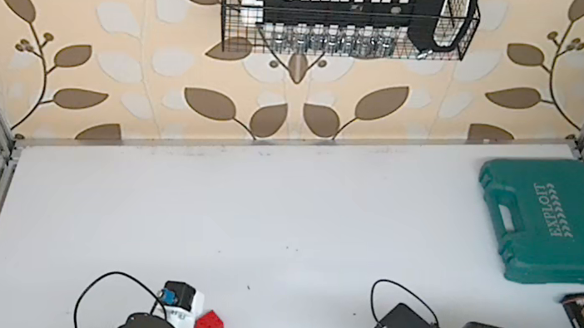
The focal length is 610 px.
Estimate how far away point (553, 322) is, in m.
0.98
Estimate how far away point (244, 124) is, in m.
1.24
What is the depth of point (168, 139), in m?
1.27
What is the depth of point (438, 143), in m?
1.25
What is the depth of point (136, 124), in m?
1.23
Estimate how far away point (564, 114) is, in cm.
121.2
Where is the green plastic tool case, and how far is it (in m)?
(552, 218), 1.044 m
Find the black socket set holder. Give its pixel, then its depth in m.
(432, 10), 0.844 m
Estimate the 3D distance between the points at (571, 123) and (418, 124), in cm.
30.9
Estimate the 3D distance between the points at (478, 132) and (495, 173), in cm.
15.5
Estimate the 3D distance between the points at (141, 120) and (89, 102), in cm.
10.4
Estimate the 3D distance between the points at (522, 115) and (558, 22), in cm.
19.9
